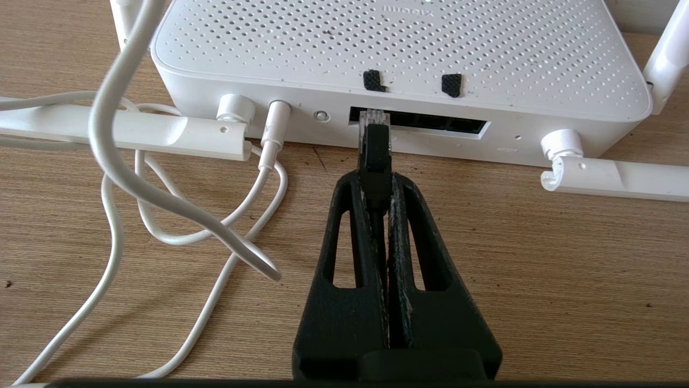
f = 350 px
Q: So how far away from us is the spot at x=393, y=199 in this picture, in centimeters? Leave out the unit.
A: 11.3
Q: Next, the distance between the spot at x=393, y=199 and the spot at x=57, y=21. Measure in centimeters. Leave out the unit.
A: 21.6
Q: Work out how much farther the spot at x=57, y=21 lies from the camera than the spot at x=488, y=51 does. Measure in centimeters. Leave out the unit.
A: 4.2
